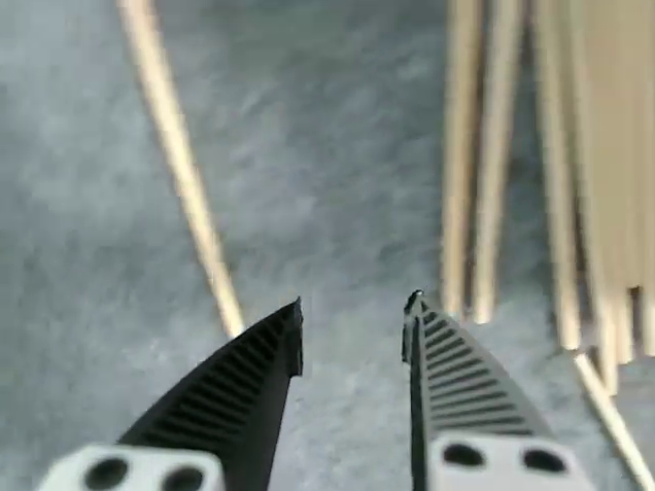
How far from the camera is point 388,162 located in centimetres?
14.6

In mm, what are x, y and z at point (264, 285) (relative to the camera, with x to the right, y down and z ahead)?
(-23, 14, 168)

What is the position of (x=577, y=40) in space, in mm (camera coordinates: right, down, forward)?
(69, -56, 128)

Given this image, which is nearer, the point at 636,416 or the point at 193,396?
the point at 193,396

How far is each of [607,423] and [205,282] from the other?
0.542ft

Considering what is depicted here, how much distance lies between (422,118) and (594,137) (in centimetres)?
5.1

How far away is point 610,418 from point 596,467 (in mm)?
27

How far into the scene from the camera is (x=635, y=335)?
0.166 metres

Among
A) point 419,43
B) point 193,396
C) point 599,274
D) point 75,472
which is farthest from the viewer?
point 599,274

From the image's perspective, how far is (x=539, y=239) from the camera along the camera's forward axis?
0.153 meters

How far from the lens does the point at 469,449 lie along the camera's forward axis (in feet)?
0.245

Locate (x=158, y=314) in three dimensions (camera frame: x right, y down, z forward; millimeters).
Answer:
(-64, 26, 176)

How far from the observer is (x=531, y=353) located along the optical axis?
0.564ft

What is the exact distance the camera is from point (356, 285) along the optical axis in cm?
16.5

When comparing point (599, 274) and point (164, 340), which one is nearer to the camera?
point (599, 274)

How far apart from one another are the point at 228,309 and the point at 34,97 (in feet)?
0.305

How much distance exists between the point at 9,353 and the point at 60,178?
0.277 ft

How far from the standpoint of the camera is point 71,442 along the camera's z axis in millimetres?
208

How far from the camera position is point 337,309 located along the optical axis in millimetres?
169

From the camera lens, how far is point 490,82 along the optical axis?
135 mm

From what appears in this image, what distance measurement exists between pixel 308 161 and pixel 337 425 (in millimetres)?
112

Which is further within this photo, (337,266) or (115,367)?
(115,367)

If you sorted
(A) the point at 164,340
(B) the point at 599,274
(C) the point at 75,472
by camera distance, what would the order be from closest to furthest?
(C) the point at 75,472, (B) the point at 599,274, (A) the point at 164,340
